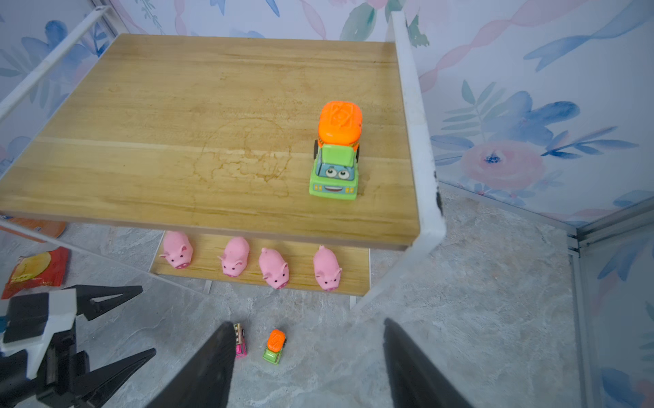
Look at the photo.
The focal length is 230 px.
Would a block dropped immediately to the image-left of the white corner post located at x=425, y=182 crowd the space between the white corner post located at x=425, y=182 and the small pink plastic pig located at x=273, y=265? Answer: yes
To stop the small pink plastic pig located at x=273, y=265 from being pushed sideways into the white corner post located at x=425, y=182, which side of the small pink plastic pig located at x=273, y=265 should a stopper go on, right or left, as the camera sees it? Answer: right
